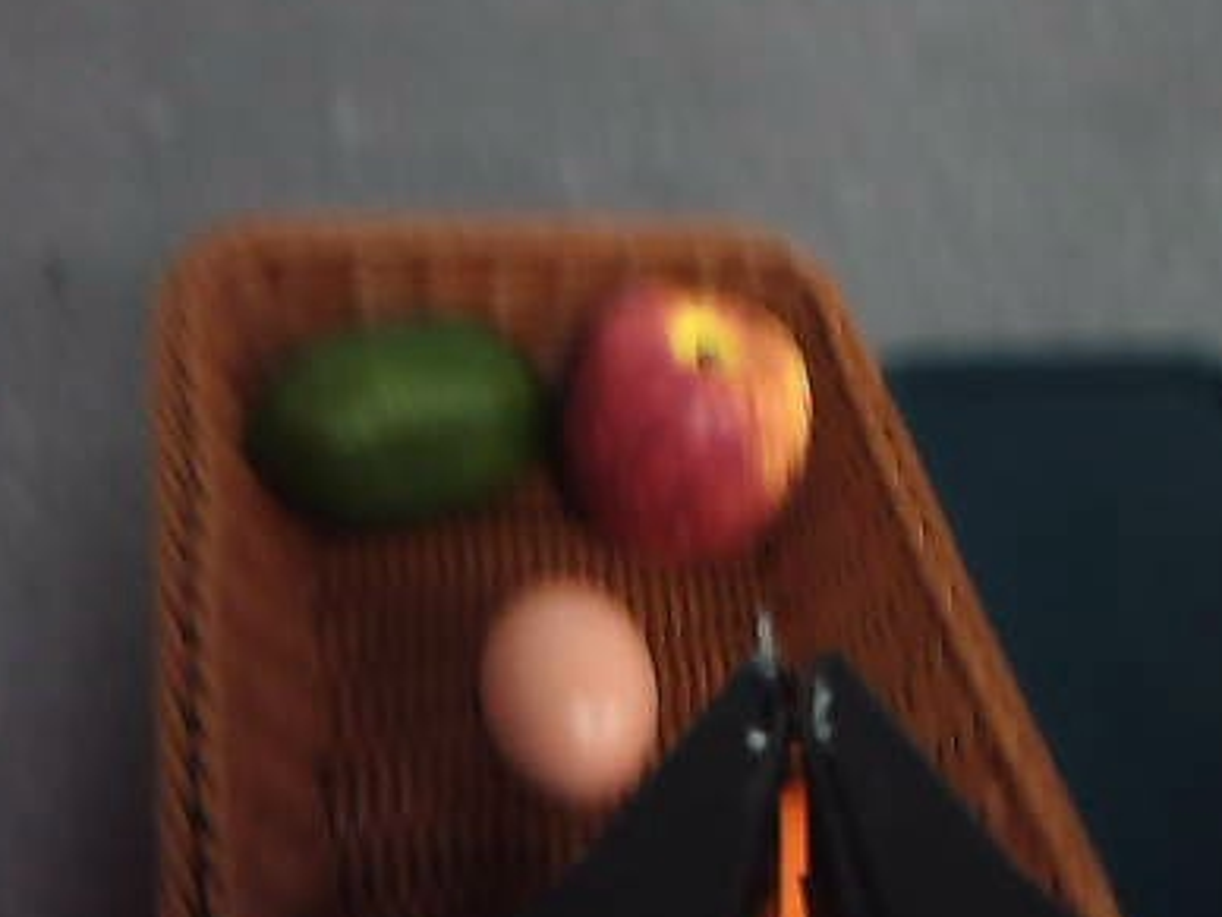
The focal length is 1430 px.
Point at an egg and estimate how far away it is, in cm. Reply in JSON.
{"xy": [568, 691], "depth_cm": 34.5}
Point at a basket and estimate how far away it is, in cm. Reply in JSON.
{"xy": [234, 647], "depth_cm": 32.6}
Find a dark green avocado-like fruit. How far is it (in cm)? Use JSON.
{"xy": [395, 417], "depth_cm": 37.5}
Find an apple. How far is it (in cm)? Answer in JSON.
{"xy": [688, 417], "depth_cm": 38.1}
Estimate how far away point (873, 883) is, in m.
0.089
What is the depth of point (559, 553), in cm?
42.0
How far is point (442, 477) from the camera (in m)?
0.387
